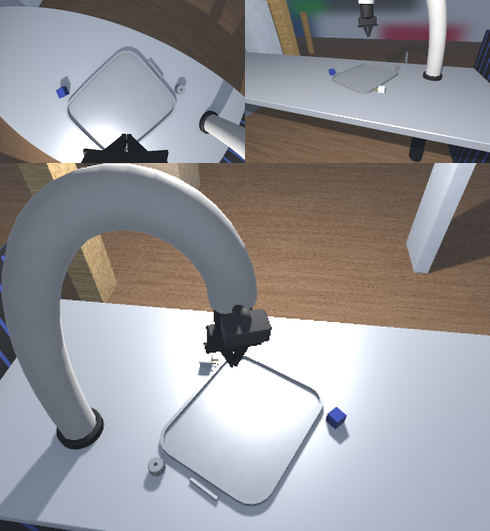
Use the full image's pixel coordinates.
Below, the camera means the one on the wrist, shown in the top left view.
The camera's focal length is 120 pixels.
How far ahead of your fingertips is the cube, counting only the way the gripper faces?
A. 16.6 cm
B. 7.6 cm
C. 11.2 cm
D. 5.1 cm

A.

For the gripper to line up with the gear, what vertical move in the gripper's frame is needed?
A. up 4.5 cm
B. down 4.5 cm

A.

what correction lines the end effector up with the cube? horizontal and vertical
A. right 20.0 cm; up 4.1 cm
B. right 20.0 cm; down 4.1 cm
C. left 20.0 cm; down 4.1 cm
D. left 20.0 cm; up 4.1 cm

D.

